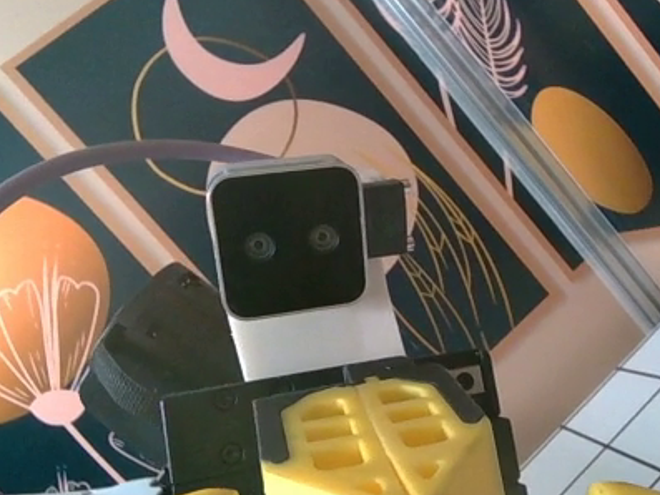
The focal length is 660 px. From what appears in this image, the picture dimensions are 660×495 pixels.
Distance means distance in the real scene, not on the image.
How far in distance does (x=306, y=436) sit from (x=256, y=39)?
2.370ft

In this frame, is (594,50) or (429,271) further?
(429,271)

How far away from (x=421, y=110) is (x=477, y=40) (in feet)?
0.35

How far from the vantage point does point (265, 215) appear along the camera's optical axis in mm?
184

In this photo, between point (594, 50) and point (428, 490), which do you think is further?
point (594, 50)

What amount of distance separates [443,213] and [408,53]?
203 millimetres

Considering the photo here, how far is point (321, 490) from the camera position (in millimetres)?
121

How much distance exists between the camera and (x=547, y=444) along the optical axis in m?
0.74

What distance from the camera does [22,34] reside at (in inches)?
30.35

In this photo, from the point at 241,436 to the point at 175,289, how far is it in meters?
0.10

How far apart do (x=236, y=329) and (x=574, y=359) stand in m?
0.73

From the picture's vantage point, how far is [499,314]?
81.6cm

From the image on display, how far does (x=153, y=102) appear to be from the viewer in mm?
786

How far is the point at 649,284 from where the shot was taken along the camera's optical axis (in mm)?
808

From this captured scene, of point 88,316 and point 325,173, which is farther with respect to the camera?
point 88,316

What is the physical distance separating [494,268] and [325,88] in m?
0.31

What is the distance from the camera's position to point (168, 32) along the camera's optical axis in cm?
79.2

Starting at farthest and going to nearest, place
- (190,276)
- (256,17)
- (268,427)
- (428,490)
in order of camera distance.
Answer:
(256,17), (190,276), (268,427), (428,490)

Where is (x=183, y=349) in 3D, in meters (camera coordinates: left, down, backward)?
(0.056, 0.040, -0.259)

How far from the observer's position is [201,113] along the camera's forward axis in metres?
0.79

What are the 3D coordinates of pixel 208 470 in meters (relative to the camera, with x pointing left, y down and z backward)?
(0.033, 0.061, -0.181)

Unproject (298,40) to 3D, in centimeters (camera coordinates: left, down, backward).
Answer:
(3.6, -24.9, -80.9)

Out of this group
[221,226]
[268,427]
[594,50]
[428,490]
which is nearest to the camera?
[428,490]
